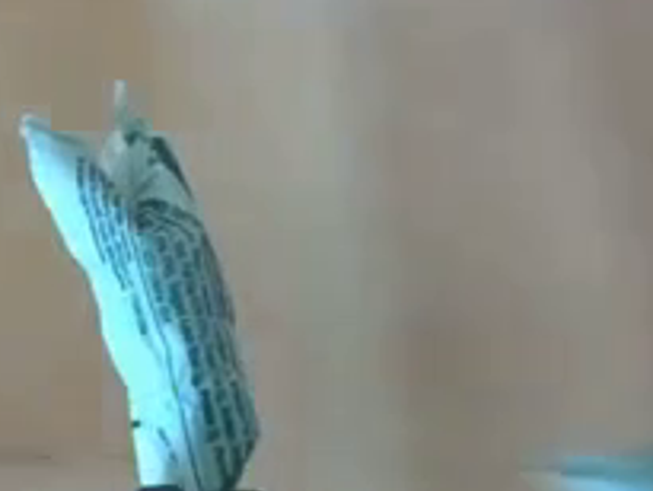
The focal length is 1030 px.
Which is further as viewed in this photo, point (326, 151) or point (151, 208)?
point (326, 151)

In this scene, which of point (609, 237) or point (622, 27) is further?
point (622, 27)

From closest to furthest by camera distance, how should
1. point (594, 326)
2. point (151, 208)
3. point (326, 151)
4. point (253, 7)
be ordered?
point (151, 208) → point (594, 326) → point (326, 151) → point (253, 7)

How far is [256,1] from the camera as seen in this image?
9.42 inches

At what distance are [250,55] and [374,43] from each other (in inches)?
1.02

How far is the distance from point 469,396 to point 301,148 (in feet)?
0.208

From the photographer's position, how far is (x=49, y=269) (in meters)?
0.197

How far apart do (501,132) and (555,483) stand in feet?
0.239

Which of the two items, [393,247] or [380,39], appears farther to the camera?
[380,39]

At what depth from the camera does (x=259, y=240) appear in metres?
0.199

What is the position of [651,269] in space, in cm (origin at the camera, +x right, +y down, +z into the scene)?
(5.4, 0.5, 19.1)

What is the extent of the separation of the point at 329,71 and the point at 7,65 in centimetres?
7.3

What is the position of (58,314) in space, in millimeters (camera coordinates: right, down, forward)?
(-51, 13, 191)

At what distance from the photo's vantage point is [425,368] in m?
0.181

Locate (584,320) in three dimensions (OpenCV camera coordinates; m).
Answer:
(0.042, 0.013, 0.186)

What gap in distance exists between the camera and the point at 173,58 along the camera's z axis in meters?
0.230

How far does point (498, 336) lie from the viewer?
0.605 feet

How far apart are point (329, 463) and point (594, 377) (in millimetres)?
45

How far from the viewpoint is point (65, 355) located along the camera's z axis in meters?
0.185

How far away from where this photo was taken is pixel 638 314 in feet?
0.610

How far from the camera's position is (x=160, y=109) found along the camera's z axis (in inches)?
8.69

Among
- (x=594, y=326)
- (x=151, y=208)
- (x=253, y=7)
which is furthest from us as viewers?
(x=253, y=7)

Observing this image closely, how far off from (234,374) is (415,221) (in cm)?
9.5
